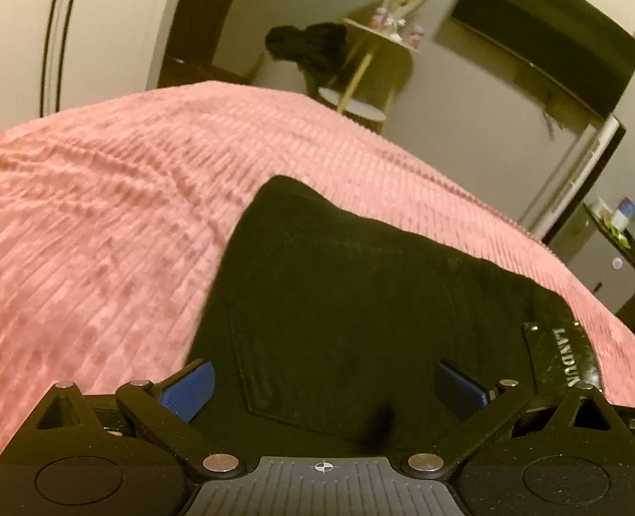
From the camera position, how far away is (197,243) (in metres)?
0.284

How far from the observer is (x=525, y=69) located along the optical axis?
57.06 inches

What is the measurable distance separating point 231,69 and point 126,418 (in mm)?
2809

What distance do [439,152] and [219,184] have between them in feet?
6.044

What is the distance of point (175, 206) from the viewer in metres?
0.302

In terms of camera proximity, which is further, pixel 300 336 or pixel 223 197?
pixel 223 197

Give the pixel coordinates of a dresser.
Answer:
[623,258]

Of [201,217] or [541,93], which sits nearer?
[201,217]

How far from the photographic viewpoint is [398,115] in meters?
1.939

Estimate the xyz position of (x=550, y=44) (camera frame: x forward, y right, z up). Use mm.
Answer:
(1255, 1194, 1136)

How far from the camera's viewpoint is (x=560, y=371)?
8.13 inches

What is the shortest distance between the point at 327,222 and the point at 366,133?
426 millimetres

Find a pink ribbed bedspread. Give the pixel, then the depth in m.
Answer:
(89,231), 0.242 m

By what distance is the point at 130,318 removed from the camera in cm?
20.7

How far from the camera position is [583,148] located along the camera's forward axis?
55.37 inches

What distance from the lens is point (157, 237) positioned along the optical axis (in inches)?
10.52

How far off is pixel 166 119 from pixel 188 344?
13.77 inches

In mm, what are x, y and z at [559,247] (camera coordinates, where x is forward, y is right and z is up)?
(1470, 1227, 73)

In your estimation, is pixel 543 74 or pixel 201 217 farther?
pixel 543 74

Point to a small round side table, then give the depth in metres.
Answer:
(352, 87), 1.576 metres
